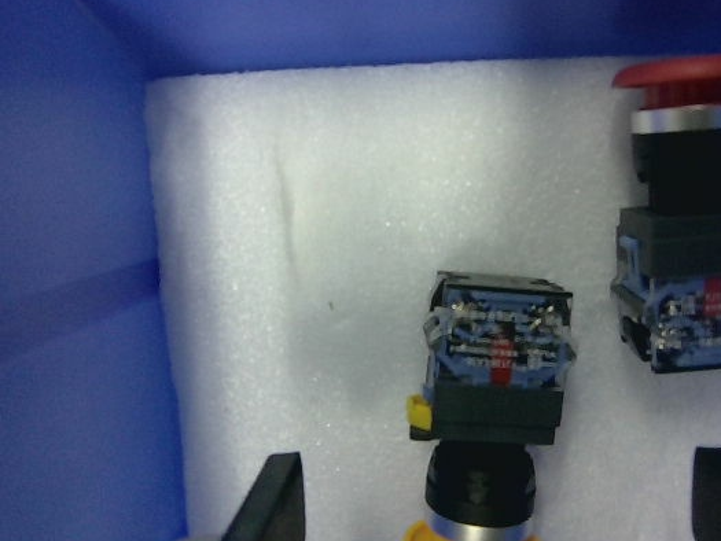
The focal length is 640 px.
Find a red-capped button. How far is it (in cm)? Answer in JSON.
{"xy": [691, 80], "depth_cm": 15.7}
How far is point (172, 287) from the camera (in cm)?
18.4
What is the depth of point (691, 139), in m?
0.160
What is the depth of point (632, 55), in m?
0.189
